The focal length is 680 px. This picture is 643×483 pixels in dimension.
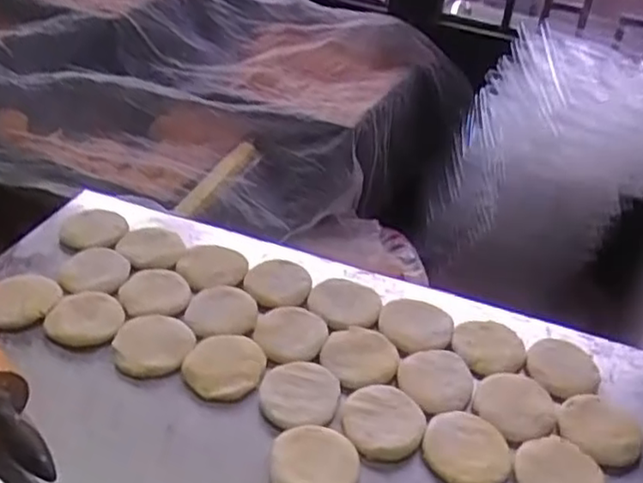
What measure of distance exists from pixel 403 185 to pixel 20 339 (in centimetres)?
79.6

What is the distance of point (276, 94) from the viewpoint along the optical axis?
120.5cm

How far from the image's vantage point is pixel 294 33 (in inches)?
55.99

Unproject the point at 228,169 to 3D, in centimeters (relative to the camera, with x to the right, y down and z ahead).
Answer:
(-14.6, -11.3, 106.8)

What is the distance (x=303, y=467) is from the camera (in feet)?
2.046

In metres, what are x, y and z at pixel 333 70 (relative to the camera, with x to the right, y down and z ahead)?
(0.023, -0.327, 1.295)

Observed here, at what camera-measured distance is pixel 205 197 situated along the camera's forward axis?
1006mm

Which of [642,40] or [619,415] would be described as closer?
[619,415]

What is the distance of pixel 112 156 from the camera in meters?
1.089

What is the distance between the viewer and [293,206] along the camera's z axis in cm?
108.0

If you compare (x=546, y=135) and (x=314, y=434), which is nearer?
(x=314, y=434)

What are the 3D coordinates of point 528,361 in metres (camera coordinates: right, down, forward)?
(0.231, 0.134, 0.757)

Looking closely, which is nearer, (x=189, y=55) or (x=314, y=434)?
(x=314, y=434)

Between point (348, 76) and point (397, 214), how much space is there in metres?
0.282

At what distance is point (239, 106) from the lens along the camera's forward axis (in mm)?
1161

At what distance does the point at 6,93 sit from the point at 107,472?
2.403 feet

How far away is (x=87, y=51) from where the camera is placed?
1.202 m

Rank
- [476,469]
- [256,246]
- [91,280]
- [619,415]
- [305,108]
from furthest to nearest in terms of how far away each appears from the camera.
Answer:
[305,108], [256,246], [91,280], [619,415], [476,469]

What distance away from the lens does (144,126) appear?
1.139 metres

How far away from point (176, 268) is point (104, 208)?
6.43 inches

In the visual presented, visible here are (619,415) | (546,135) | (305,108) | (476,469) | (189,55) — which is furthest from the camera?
(189,55)

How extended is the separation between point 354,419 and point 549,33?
0.829m

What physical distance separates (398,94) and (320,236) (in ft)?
1.033
